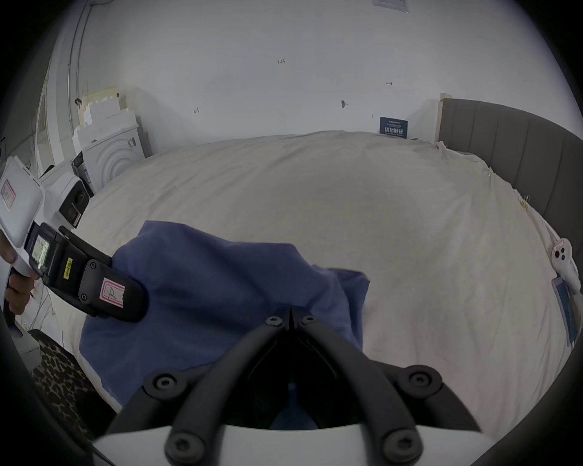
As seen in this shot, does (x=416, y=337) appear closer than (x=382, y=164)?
Yes

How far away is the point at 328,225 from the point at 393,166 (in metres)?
0.30

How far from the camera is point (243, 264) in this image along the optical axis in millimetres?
130

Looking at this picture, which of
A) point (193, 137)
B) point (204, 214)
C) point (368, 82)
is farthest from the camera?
point (193, 137)

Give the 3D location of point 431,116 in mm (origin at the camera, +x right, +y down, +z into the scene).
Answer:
(844, -707, 706)

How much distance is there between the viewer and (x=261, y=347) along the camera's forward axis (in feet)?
0.21

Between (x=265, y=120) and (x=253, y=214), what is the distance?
96.2 cm

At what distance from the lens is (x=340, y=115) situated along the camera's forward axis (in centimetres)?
86.5

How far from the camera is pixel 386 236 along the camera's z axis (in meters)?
0.21

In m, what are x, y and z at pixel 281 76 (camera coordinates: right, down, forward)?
(-0.062, -0.898, 0.773)

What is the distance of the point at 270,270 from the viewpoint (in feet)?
0.42

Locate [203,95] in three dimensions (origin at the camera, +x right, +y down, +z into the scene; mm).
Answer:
(-597, -925, 883)

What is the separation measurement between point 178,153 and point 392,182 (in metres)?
1.14

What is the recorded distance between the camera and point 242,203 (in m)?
0.30

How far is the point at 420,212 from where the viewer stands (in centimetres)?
23.7

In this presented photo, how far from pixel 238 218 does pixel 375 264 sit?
20.0 cm

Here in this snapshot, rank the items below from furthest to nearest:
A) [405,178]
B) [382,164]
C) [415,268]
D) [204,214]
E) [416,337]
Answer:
[382,164]
[405,178]
[204,214]
[415,268]
[416,337]

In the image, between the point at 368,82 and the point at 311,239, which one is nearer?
the point at 311,239

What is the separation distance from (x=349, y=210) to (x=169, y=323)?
0.26 metres

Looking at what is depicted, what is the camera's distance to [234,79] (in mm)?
802

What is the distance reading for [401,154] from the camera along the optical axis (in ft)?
1.54

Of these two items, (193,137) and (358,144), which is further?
(193,137)

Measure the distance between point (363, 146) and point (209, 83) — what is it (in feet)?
3.58
